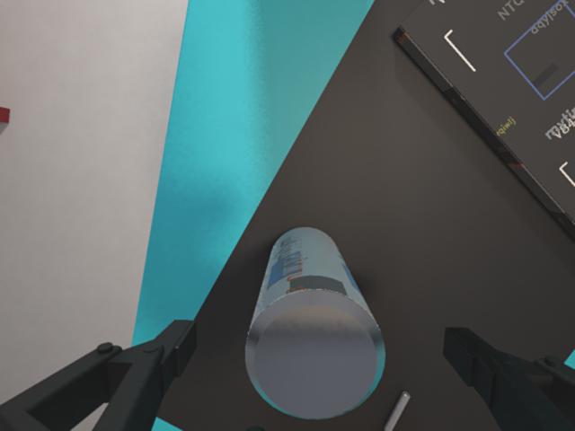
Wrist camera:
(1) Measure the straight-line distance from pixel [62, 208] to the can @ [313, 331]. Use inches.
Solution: 54.3in
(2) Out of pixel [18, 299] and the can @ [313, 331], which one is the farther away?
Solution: Pixel [18, 299]
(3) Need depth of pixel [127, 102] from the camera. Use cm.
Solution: 113.5cm
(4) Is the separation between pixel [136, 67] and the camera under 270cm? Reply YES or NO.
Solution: YES
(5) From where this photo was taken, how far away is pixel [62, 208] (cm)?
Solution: 119.8cm
